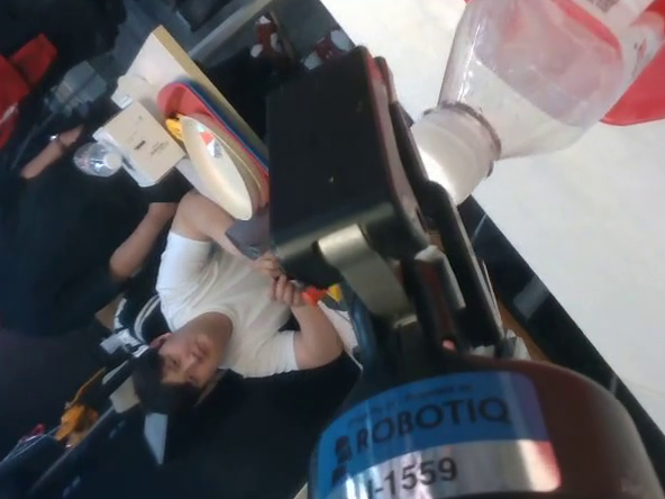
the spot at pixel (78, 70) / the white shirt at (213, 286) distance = 10.1 ft
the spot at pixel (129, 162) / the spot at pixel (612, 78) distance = 4.2 ft
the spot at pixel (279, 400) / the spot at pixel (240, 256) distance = 5.2 ft
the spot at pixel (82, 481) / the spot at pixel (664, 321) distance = 13.2 ft
